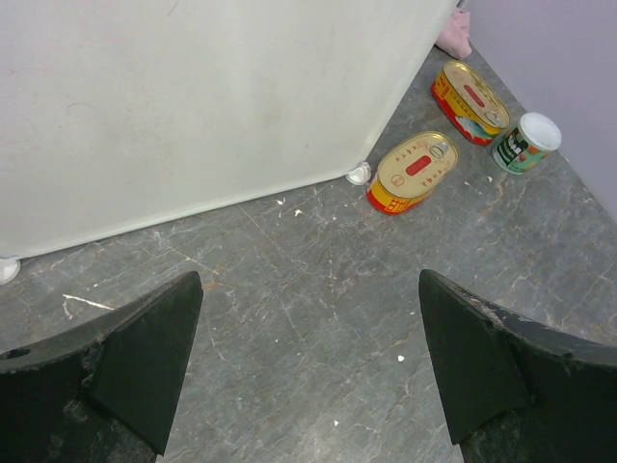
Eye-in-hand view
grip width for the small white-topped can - 63 mm
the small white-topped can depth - 535 mm
